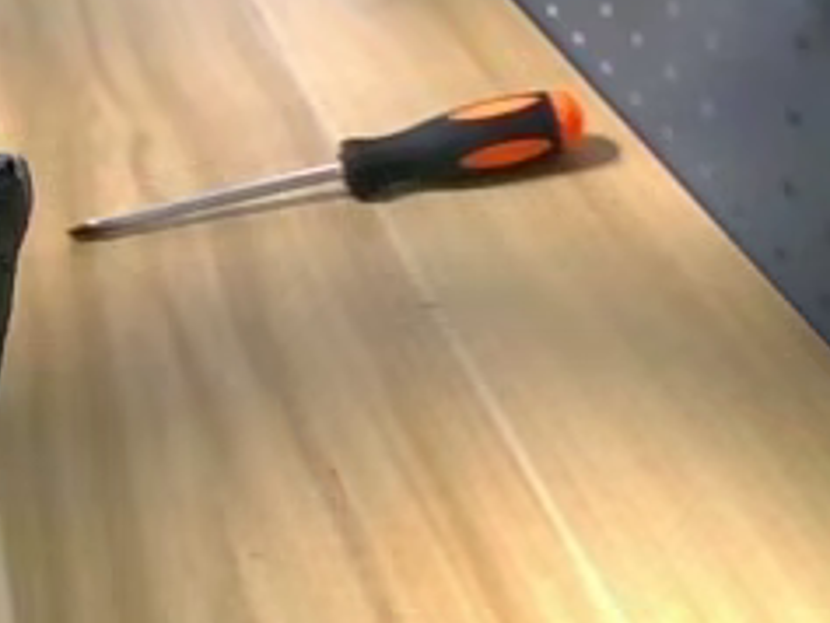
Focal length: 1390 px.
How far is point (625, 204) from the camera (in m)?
0.464
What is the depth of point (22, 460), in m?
0.387
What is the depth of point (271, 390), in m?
0.403
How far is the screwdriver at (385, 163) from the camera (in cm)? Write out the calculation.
True size ~ 17.5 cm
Edge pixels: (91, 237), (583, 114)
Size in pixels = sqrt((583 - 91)**2 + (237 - 114)**2) = 507 px
Depth = focal length * true size / size in pixels = 1390 * 17.5 / 507 = 48.0 cm
